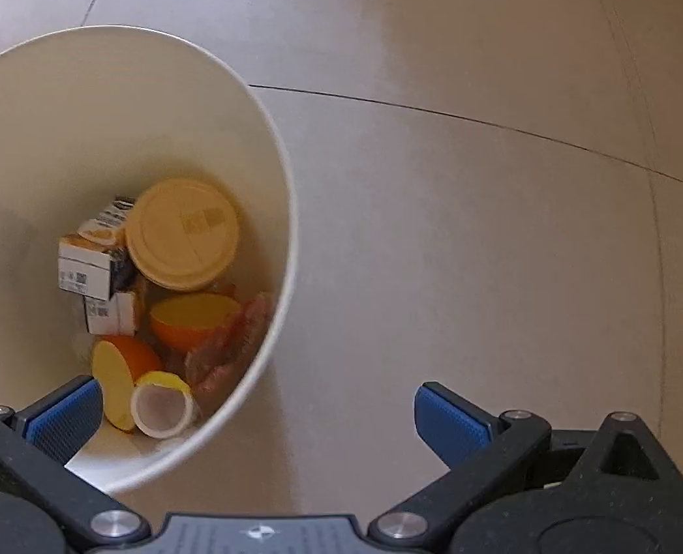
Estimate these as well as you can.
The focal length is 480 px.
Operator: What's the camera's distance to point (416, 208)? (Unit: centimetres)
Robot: 47.8 centimetres
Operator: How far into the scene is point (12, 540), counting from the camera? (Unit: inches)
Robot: 1.7 inches
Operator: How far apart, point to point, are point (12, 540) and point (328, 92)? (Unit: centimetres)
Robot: 51.4 centimetres
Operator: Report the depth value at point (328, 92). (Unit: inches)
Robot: 19.7 inches
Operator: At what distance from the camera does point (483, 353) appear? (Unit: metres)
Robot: 0.450 metres
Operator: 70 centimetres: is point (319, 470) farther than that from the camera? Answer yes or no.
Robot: no
